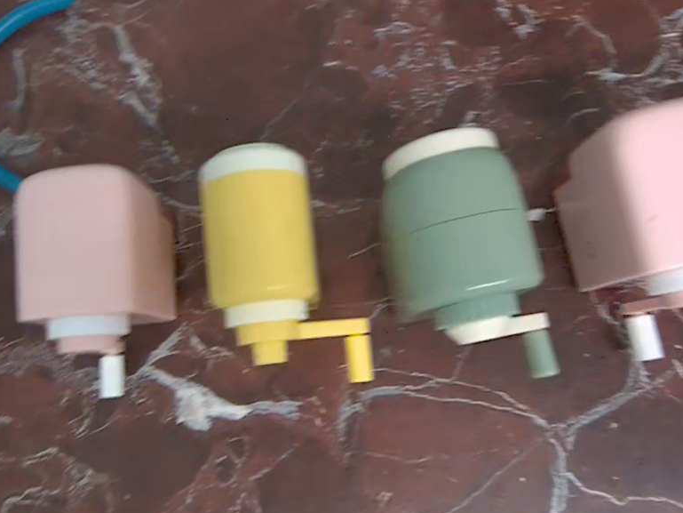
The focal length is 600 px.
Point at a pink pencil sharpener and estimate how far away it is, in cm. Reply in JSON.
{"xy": [668, 215], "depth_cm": 23.5}
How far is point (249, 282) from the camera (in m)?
0.244
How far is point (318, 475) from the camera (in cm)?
30.8
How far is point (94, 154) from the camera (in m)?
0.350
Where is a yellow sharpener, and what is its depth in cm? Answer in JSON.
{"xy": [253, 186], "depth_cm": 24.8}
